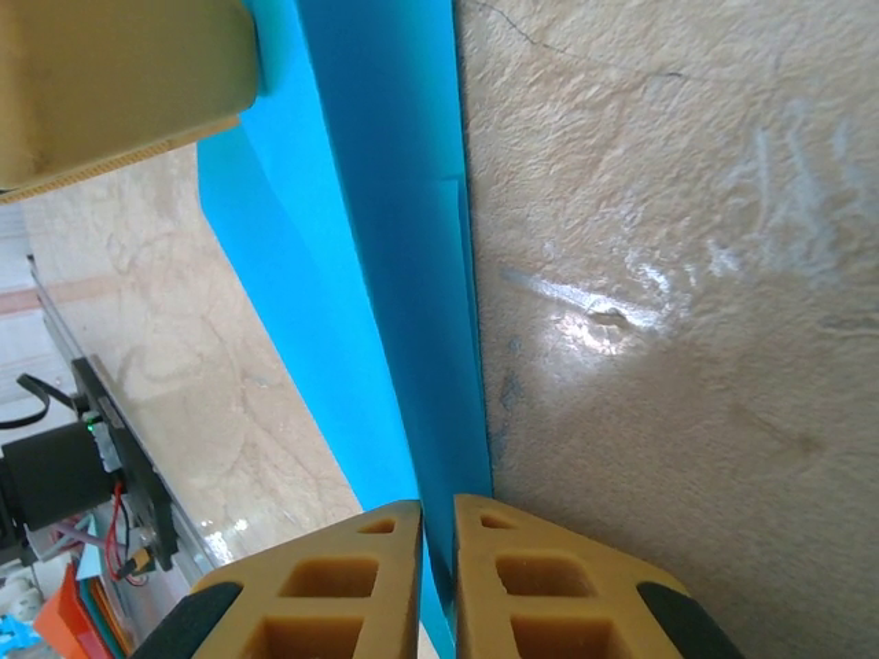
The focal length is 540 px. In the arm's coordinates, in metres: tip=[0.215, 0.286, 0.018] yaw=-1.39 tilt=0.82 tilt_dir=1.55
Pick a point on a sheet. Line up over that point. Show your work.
Sheet: at (398, 247)
Going straight down, the gripper lands at: (477, 498)
Gap right in the picture ≈ -0.011 m
Gap up in the picture ≈ 0.046 m
Picture right, in the arm's axes = (cos(yaw), sin(yaw)) = (cos(-1.39), sin(-1.39)) = (0.180, -0.984)
Picture up, in the arm's axes = (-sin(yaw), cos(yaw)) = (0.984, 0.180)
Move = gap right × picture right + gap up × picture up = -0.011 × (0.180, -0.984) + 0.046 × (0.984, 0.180) = (0.043, 0.019) m
Goal = tip + move = (0.215, 0.286) + (0.043, 0.019) = (0.258, 0.305) m
Distance to move = √(0.043² + 0.019²) = 0.047 m
Lined up already (within 0.02 m)? 0.047 ≥ 0.02, so no
